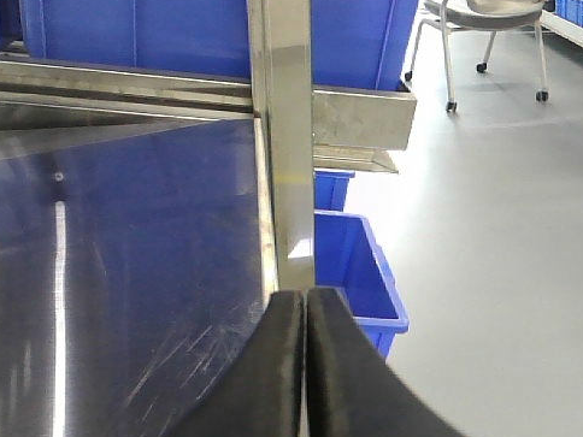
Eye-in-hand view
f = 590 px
- 3D distance between the small blue bin at [355, 265] and pixel [460, 201]: 96 cm
- less depth (the small blue bin at [355, 265] vs pixel [381, 373]): Pixel [381, 373]
- pixel [460, 201] z-depth: 207 cm
